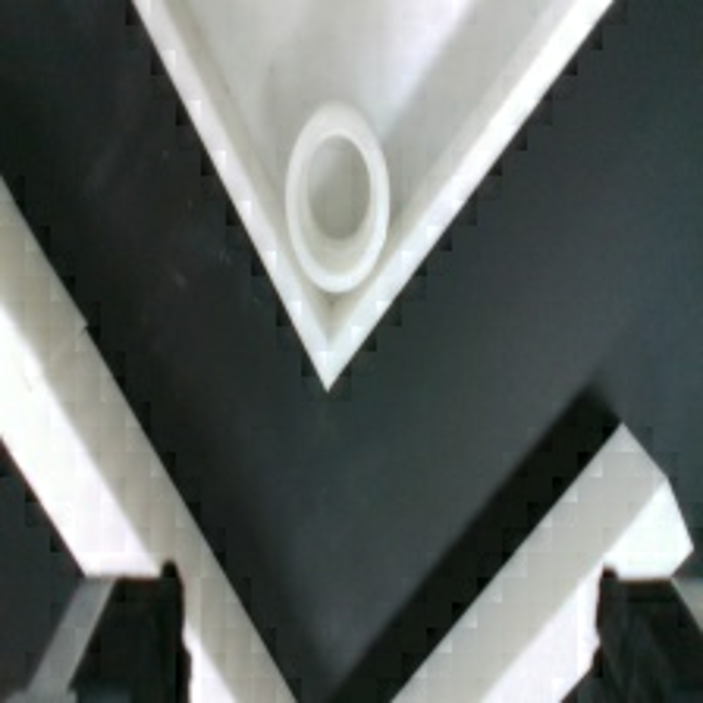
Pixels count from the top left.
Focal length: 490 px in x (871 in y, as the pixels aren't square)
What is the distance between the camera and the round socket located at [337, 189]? 17.6cm
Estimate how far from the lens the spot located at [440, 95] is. 17.6cm
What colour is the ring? white
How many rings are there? There is one ring.
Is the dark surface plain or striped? plain
